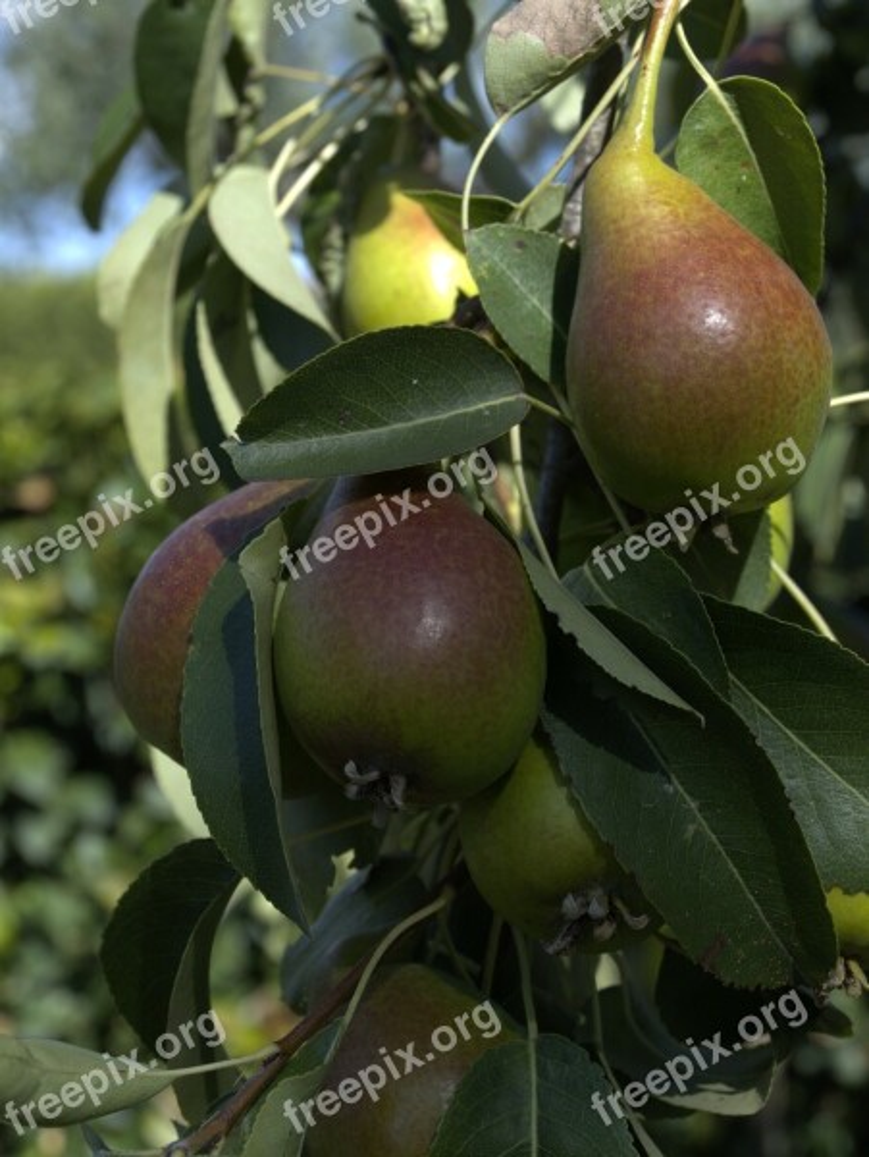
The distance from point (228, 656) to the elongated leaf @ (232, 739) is 2.0 cm.
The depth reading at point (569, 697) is 51.6 cm.
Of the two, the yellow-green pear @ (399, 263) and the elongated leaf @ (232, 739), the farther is the yellow-green pear.
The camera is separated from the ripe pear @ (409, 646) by 48.7 cm.
